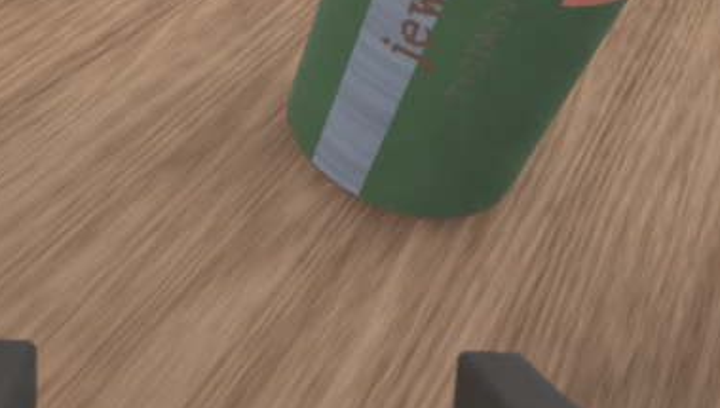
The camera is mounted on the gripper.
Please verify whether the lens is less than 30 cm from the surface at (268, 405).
Yes.

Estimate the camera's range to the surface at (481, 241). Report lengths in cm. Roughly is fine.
That's 23 cm.

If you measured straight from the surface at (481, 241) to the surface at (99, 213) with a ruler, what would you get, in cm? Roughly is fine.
approx 10 cm

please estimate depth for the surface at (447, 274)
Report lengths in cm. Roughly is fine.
It's about 22 cm away.

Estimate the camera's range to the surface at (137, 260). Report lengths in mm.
About 192 mm from the camera.

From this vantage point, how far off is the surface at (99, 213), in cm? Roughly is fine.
The camera is 20 cm from the surface at (99, 213).

